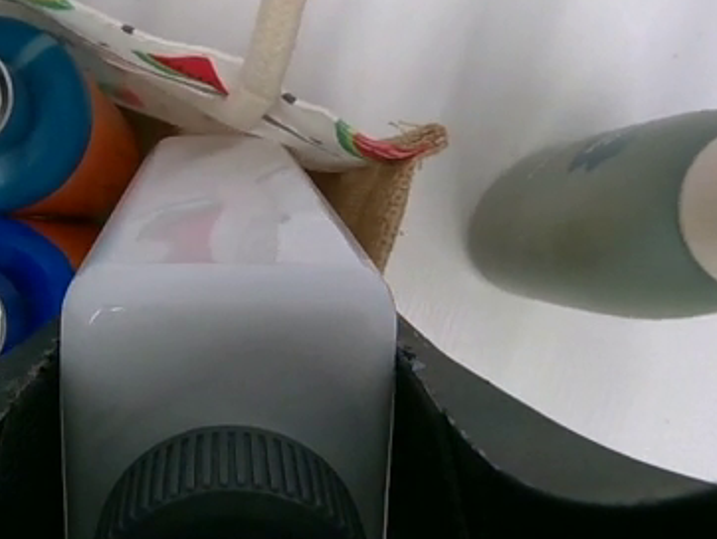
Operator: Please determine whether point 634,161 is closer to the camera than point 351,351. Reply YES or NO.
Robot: NO
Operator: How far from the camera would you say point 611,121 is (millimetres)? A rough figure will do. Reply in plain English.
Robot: From where the picture was taken, point 611,121 is about 376 millimetres away.
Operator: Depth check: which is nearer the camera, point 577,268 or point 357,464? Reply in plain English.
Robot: When point 577,268 and point 357,464 are compared by distance to the camera, the closer is point 357,464.
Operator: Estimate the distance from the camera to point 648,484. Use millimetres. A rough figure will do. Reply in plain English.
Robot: Point 648,484 has a depth from the camera of 70 millimetres.
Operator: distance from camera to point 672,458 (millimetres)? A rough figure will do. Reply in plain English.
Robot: Judging by eye, point 672,458 is 388 millimetres from the camera.
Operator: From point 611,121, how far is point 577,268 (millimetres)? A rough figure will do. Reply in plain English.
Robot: Point 611,121 and point 577,268 sit about 124 millimetres from each other.
